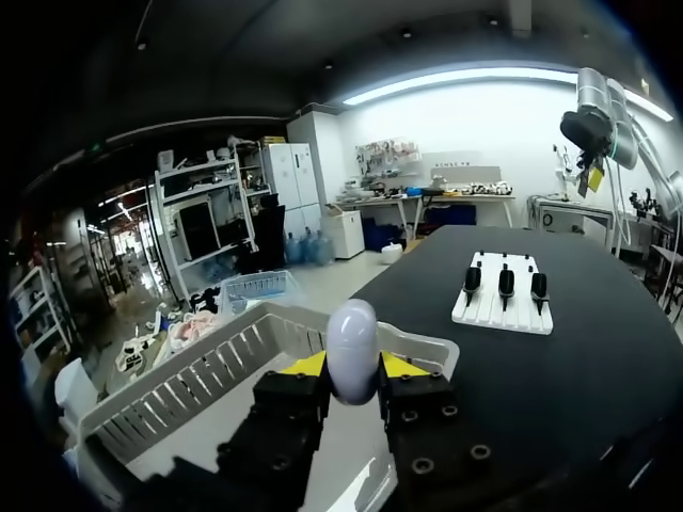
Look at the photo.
Q: Between the case at (352, 332) and pixel (400, 214), how much farther out is the latter? Tell me briefly.
A: Pixel (400, 214) is more remote from the camera than the case at (352, 332) by 3.24 m.
Q: What's the straight distance from the case at (352, 332) over to pixel (349, 218)? Tell me briefly.
A: Measured in 3D, the distance from the case at (352, 332) to pixel (349, 218) is 2.97 m.
Q: Is the box at (181, 389) at less than 0.089 m from the camera?
A: no
Q: Next, the distance between pixel (492, 370) and the box at (181, 389). Tell me briefly.
A: As the crow flies, pixel (492, 370) to the box at (181, 389) is 0.35 m.
